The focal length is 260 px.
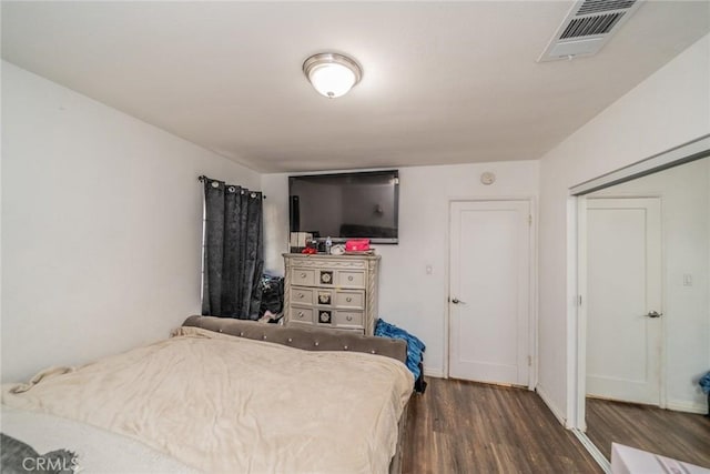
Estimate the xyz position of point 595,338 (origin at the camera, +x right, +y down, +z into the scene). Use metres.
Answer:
(2.24, 0.94, 2.42)

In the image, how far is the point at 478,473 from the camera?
1736 millimetres

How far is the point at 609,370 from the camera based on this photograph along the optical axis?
2.39 meters

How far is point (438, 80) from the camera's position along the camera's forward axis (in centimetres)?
143

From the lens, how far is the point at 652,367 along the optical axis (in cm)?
224

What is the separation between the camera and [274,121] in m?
1.99

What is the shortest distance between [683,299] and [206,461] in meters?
3.49

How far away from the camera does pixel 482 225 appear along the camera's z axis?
3.04m

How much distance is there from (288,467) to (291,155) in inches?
102

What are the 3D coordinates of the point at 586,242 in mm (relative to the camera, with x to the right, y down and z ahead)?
(1941, 47, 2178)

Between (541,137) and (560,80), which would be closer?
(560,80)

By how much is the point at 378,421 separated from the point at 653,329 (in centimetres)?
264

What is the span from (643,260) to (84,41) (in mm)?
4044

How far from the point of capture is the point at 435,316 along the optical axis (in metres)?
3.09

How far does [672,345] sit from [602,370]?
539 mm

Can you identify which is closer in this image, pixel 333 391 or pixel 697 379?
pixel 333 391

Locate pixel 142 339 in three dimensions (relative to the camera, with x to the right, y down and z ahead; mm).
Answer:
(-1687, 810, 2061)

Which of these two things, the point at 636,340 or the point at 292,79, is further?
the point at 636,340

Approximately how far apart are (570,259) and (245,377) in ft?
8.72

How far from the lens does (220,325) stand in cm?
238

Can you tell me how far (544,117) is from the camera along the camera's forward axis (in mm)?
1873
